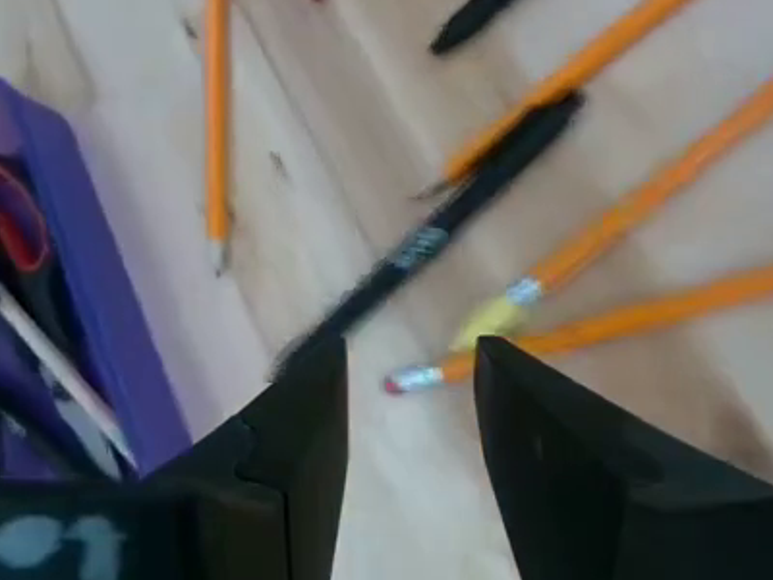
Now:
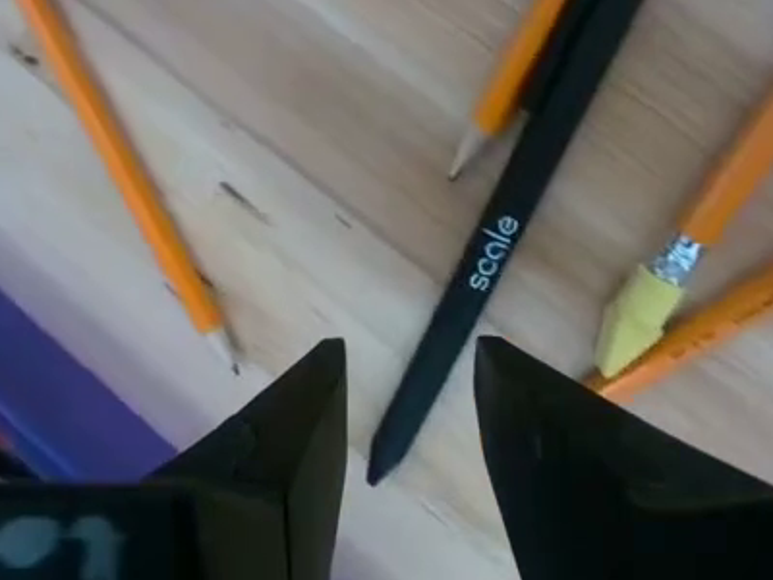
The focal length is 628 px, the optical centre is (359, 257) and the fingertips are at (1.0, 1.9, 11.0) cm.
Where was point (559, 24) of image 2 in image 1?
[506, 132]
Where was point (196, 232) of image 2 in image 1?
[240, 177]
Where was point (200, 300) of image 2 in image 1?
[220, 216]
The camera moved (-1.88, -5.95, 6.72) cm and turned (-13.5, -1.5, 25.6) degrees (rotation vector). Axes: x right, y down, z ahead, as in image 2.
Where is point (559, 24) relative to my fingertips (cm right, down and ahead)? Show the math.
Same point in image 1: (506, 132)
Lens distortion: small
With the camera's turn undone = (506, 132) rotated by (13.5, 1.5, -25.6) degrees = (427, -91)
Disparity in x = 427 − 559 = -132 px
Pixels from centre = 427 − 359 = 68 px
Depth = (focal length × move right − pixels from centre × move ahead) / disparity = (628 × (-1.88) − 68 × 6.72) / (-132) = (-1180.64 − 456.96) / (-132) = -1637.6 / (-132) = 12.4 cm
Right of the camera = (x − centre x) × depth / focal length = (559 − 359) × 12.4 / 628 = 3.9 cm
Down from the camera = (y − centre y) × depth / focal length = (24 − 257) × 12.4 / 628 = -4.6 cm
Offset = (right, down, depth) − fingertips = (3.9, -4.6, 12.4) − (1.0, 1.9, 11.0) = (2.9, -6.5, 1.4) cm
Would closing now pinch that exact spot? no
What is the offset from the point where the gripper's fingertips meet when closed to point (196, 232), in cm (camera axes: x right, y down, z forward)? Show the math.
Same point in image 1: (240, 177)
Lens distortion: small
With the camera's turn undone = (240, 177) rotated by (13.5, 1.5, -25.6) degrees = (194, 85)
Disparity in y = 85 − 232 = -147 px
Pixels from centre = 85 − 257 = -172 px
Depth = (focal length × move down − pixels from centre × move ahead) / disparity = (628 × (-5.95) − (-172) × 6.72) / (-147) = (-3736.6 − (-1155.84)) / (-147) = -2580.76 / (-147) = 17.6 cm
Right of the camera = (x − centre x) × depth / focal length = (196 − 359) × 17.6 / 628 = -4.6 cm
Down from the camera = (y − centre y) × depth / focal length = (232 − 257) × 17.6 / 628 = -0.7 cm
Offset = (right, down, depth) − fingertips = (-4.6, -0.7, 17.6) − (1.0, 1.9, 11.0) = (-5.6, -2.6, 6.6) cm
Would closing now pinch that exact spot? no
